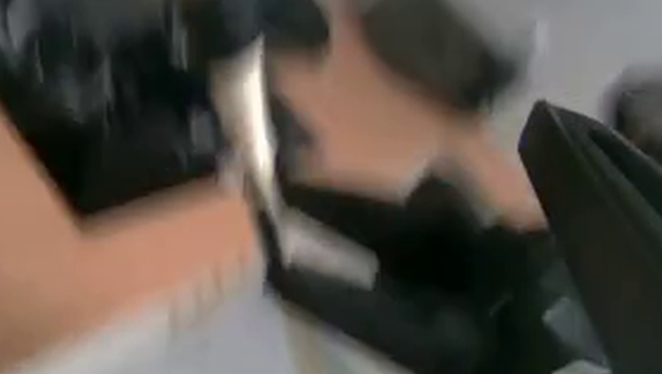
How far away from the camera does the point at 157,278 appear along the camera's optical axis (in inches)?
32.41

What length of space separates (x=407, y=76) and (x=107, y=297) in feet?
4.77

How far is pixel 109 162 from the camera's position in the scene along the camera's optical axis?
2.935 ft

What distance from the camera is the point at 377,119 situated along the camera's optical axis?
176.3cm

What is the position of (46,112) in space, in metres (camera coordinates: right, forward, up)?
(-0.332, 0.856, 0.087)

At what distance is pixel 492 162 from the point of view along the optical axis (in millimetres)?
2125

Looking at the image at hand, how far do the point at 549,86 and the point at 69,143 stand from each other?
1.55 meters

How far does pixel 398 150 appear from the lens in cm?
170.9

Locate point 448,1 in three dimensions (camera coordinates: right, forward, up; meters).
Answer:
(0.289, 2.058, 0.478)

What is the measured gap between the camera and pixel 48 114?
855 mm

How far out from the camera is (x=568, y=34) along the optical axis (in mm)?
2115

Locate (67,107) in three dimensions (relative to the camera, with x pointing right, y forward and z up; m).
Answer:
(-0.319, 0.894, 0.096)

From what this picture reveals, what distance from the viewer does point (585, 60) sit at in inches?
83.28

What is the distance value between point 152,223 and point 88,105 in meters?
0.17

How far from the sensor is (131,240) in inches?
33.15
